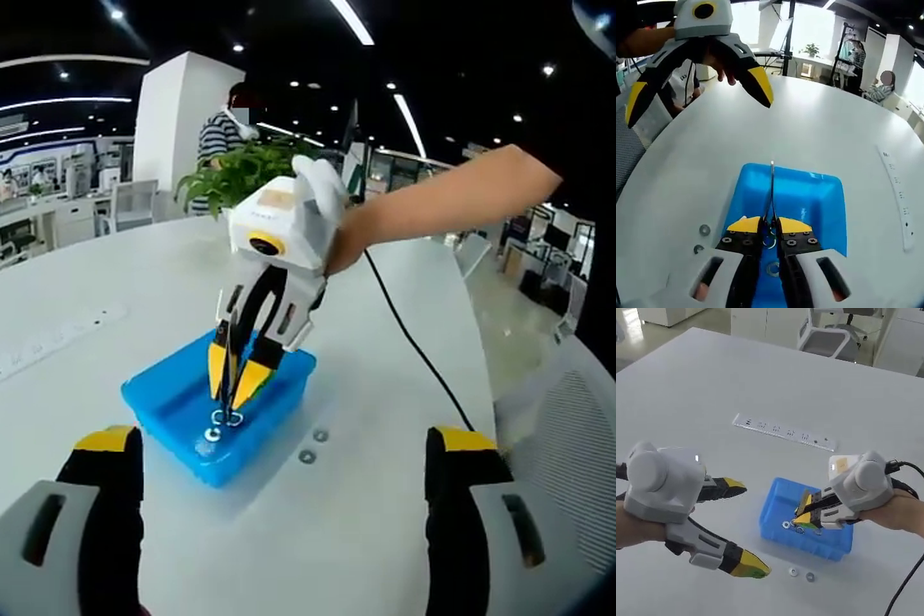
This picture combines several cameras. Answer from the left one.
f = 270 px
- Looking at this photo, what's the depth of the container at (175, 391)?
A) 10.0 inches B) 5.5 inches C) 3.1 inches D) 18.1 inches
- A)
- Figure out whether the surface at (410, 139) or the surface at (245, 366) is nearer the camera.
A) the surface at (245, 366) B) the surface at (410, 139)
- A)
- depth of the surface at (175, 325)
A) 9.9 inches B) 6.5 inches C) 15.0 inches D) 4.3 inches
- C)
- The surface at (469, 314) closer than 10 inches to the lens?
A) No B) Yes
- A)
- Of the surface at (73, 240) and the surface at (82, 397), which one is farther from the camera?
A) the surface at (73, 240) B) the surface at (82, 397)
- A)
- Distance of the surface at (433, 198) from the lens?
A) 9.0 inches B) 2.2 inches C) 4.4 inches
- A)
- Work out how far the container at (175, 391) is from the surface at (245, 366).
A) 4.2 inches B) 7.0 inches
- A)
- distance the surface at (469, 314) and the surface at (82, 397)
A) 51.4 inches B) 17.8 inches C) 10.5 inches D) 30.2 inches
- D)
